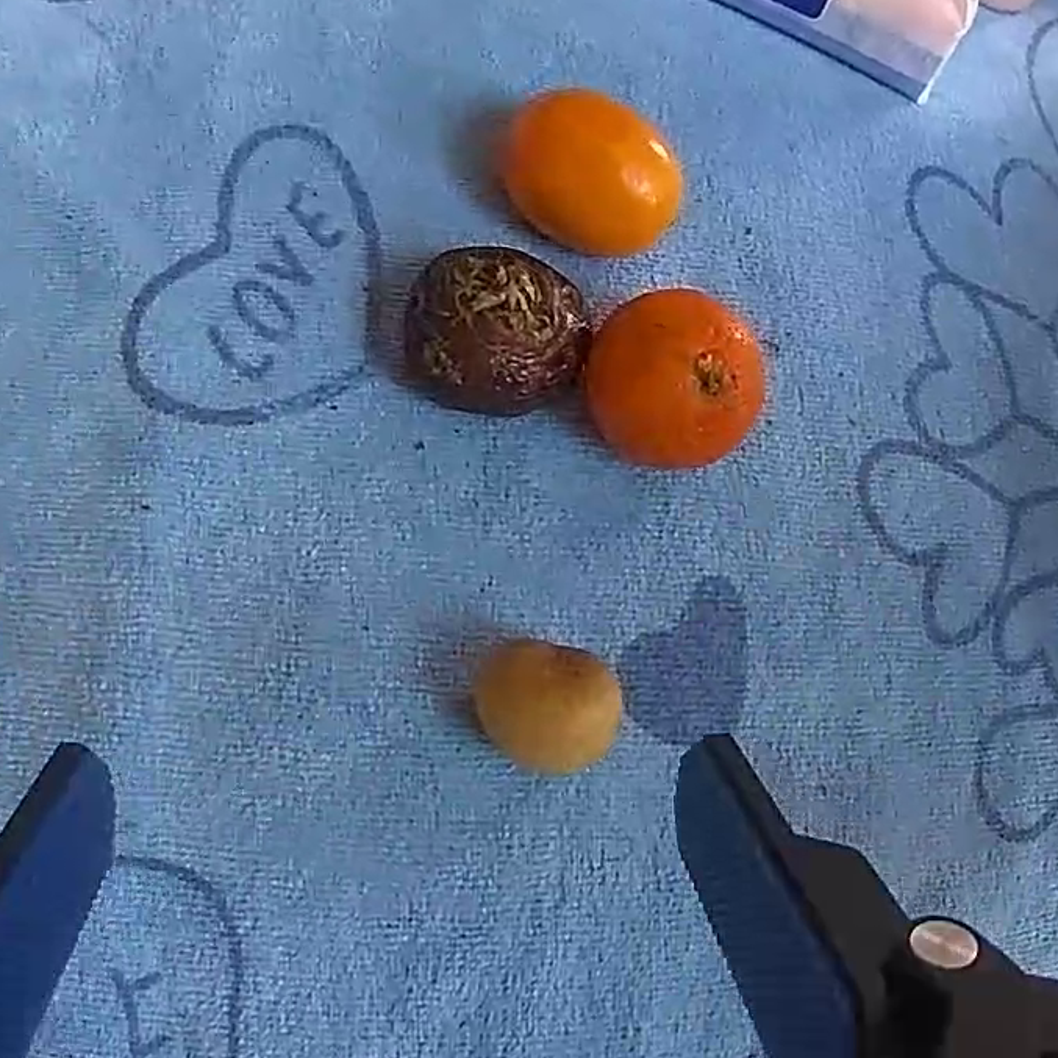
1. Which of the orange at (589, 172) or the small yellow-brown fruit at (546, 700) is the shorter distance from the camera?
The small yellow-brown fruit.
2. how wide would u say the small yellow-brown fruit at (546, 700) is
2.8 centimetres.
